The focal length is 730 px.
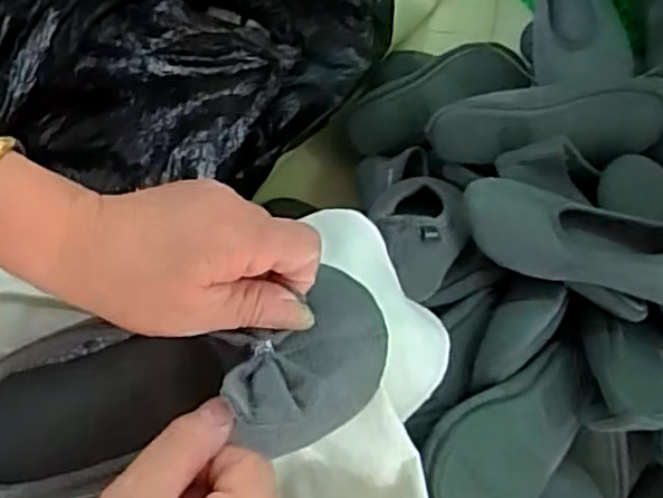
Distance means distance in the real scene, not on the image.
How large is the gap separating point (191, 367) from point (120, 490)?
0.308ft

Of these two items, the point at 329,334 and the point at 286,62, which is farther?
the point at 286,62

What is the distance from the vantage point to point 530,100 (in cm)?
74.6

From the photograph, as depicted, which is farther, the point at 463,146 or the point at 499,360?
the point at 463,146

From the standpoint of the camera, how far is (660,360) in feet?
2.222

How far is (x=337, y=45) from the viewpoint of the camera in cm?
76.1

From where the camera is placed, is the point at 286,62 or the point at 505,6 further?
the point at 505,6

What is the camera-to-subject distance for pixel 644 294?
0.668 meters

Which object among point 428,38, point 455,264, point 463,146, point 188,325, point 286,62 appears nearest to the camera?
point 188,325

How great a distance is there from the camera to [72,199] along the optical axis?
317 millimetres

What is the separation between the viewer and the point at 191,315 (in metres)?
0.323

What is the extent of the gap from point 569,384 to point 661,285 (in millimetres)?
118

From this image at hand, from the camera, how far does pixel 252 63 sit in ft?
2.004

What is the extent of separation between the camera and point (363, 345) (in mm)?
366

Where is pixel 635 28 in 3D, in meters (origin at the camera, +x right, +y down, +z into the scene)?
(0.385, -0.279, 0.935)

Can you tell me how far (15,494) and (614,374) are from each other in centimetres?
50.1

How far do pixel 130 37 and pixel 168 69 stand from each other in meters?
0.041

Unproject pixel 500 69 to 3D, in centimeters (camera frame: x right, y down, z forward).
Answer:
(19.6, -20.8, 85.1)

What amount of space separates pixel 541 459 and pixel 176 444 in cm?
40.0

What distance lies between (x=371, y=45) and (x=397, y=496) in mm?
482

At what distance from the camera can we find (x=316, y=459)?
43.7cm

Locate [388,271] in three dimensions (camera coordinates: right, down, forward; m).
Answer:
(0.036, 0.014, 0.460)

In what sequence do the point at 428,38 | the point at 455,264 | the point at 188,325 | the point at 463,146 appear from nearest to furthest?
the point at 188,325 < the point at 455,264 < the point at 463,146 < the point at 428,38
